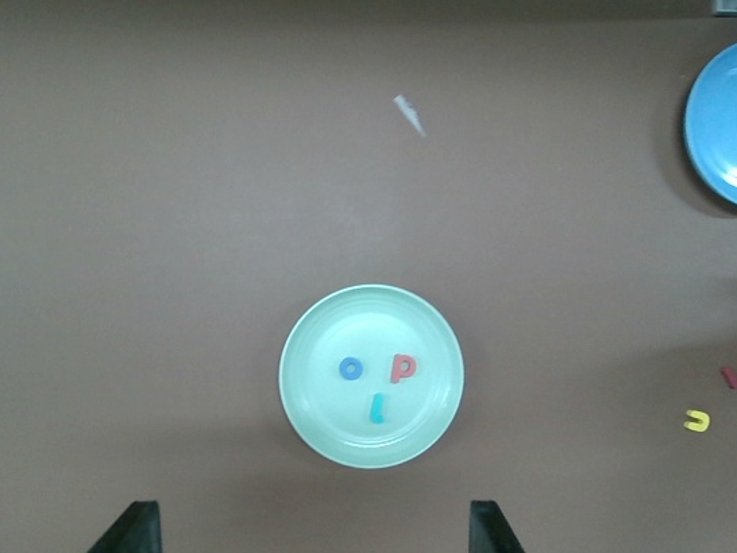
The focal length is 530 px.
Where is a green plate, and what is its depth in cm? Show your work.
Position in the image: (370, 363)
Opposite edges: (280, 376), (463, 376)
Span in pixels = 463 - 280 = 183 px
Physical span ~ 19.7 cm
Depth = focal length * physical span / span in pixels = 530 * 19.7 / 183 = 57.1 cm
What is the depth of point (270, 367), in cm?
57.7
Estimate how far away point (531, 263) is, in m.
0.595
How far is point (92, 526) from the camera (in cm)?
56.7
